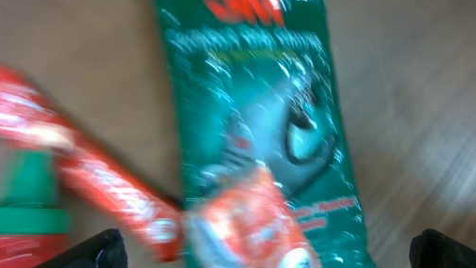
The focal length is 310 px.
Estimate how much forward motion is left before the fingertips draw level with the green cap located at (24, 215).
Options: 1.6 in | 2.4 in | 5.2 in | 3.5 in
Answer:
1.6 in
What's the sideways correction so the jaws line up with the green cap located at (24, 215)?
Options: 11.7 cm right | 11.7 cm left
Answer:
11.7 cm left
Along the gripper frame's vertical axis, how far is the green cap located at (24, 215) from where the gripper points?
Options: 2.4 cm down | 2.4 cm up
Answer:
2.4 cm down
